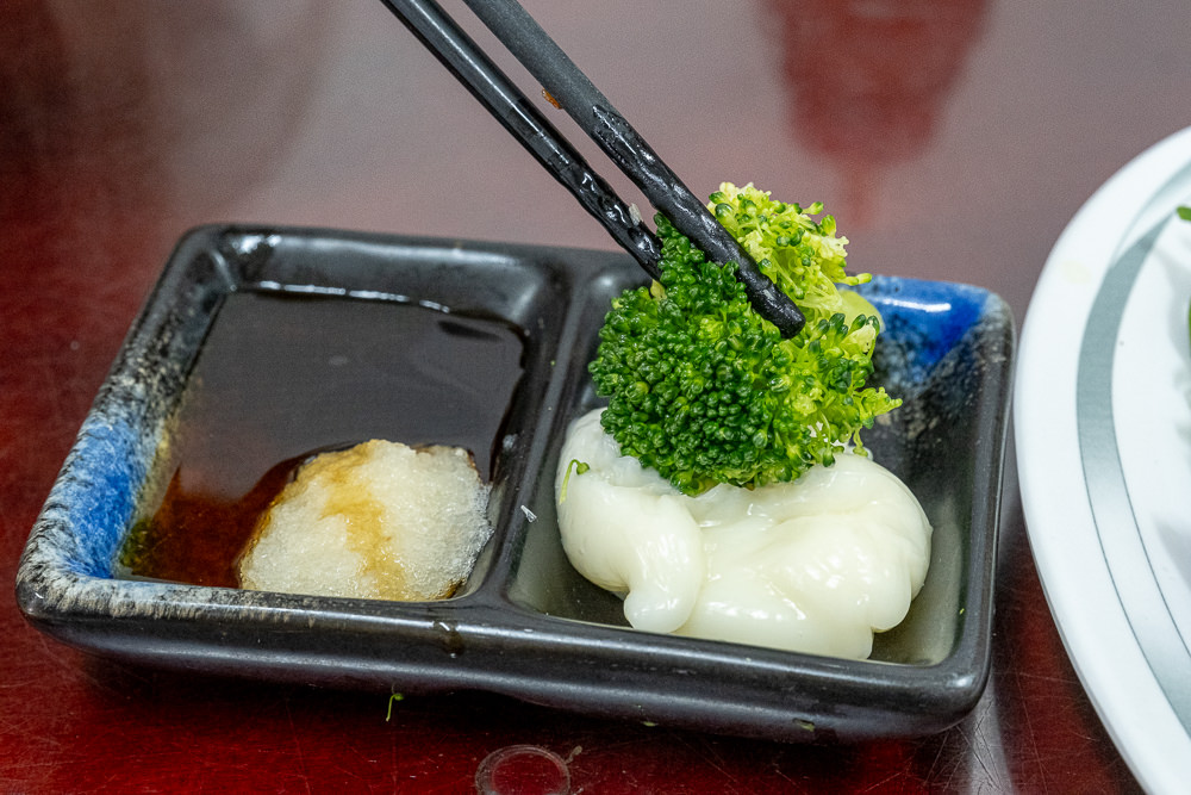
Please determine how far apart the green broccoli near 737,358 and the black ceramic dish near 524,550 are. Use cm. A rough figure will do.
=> Just about 4 cm.
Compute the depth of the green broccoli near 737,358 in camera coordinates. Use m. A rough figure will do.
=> The camera is 0.25 m from the green broccoli near 737,358.
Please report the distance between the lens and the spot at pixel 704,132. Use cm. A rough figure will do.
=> Roughly 38 cm.
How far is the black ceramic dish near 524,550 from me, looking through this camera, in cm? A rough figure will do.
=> I'd estimate 25 cm.
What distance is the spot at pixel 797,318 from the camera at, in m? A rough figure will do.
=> Depth: 0.26 m.
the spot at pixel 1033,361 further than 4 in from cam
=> yes
